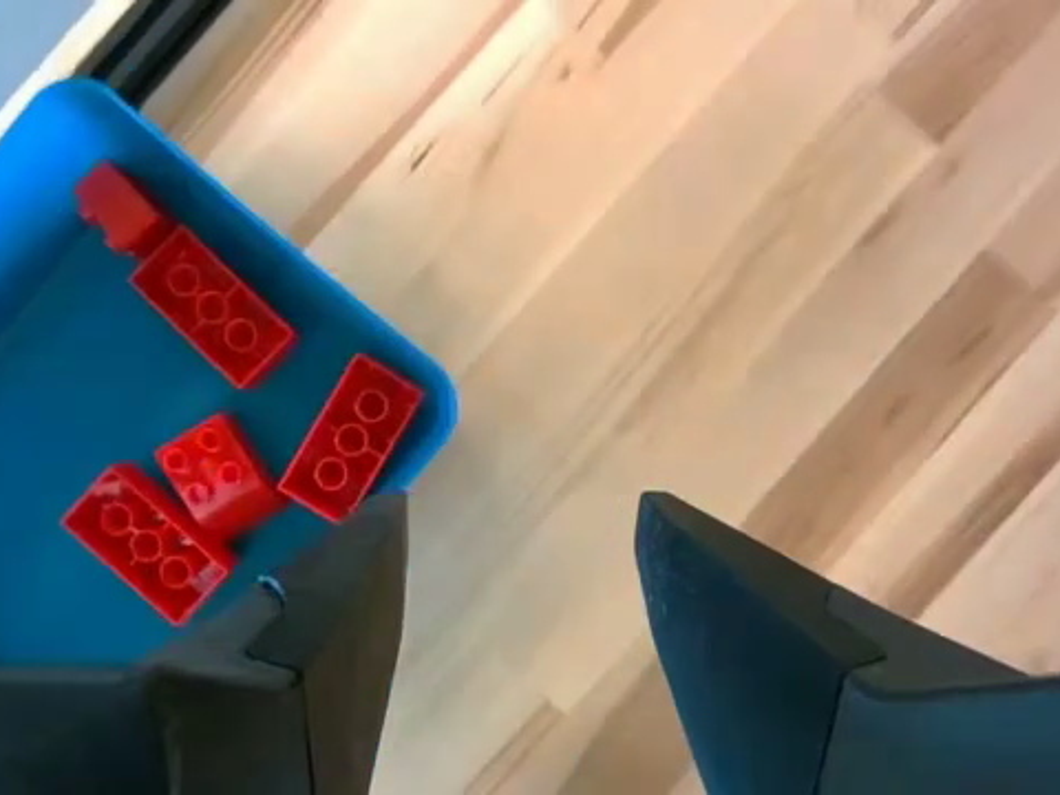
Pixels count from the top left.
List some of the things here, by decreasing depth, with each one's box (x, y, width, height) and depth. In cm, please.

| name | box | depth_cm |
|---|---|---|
| red toy brick | [157, 415, 126, 130] | 29.5 |
| red toy brick | [278, 356, 144, 165] | 29.4 |
| red toy brick | [64, 464, 172, 161] | 29.3 |
| red toy brick | [130, 227, 166, 162] | 29.1 |
| red toy brick | [75, 163, 99, 95] | 27.8 |

